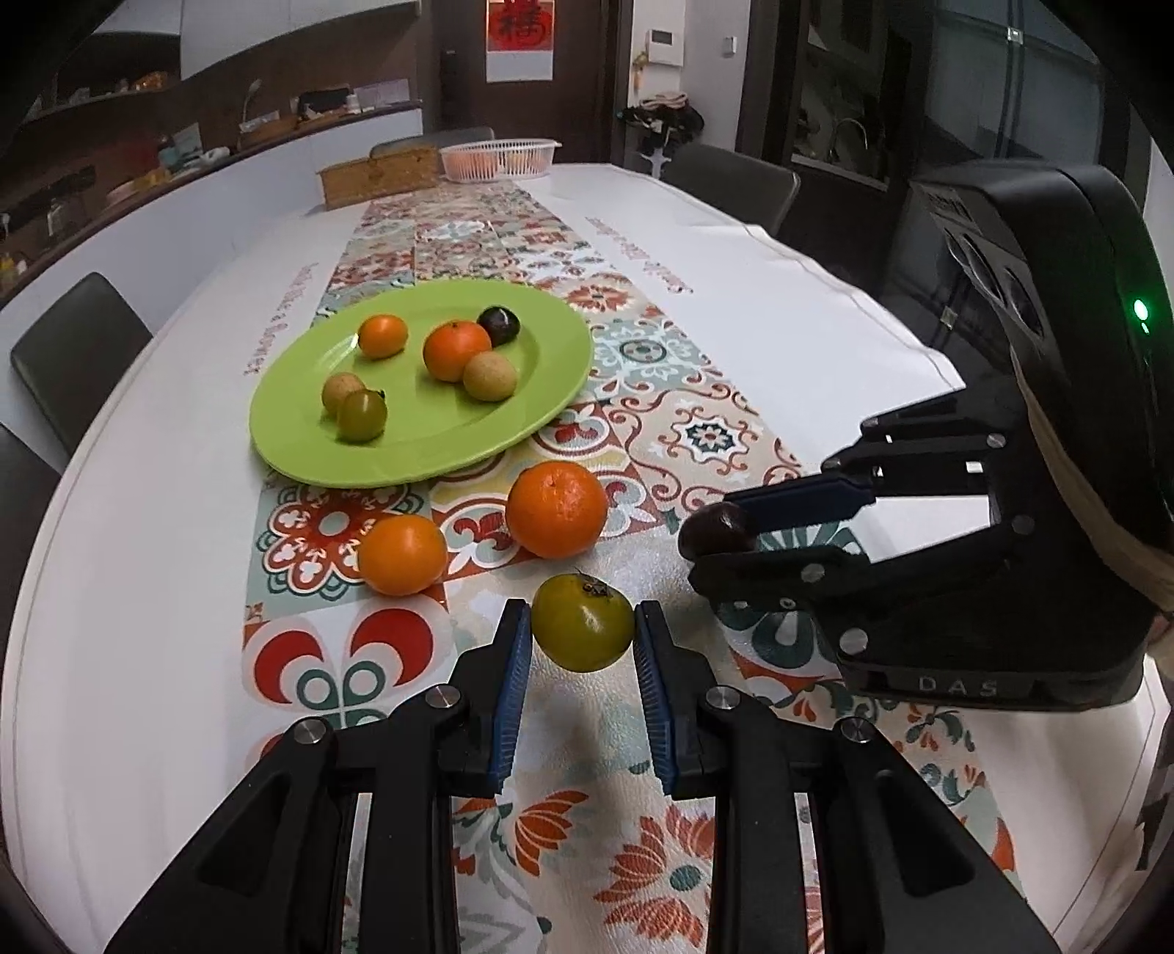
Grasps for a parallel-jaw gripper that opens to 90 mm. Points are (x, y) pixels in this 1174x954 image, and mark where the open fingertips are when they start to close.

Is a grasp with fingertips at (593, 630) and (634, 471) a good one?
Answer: No

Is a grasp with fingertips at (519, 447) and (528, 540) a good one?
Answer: No

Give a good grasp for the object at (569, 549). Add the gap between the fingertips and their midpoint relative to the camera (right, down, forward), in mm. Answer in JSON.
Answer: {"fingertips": [[484, 530], [631, 527]], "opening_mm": 62, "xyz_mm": [-10, 12, 187]}

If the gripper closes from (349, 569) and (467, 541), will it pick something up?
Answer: Yes

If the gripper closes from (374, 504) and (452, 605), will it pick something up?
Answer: No

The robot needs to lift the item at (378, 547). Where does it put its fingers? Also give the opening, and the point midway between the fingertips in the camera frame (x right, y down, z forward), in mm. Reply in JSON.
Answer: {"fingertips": [[331, 576], [491, 548]], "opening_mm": 71, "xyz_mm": [-72, 27, 175]}

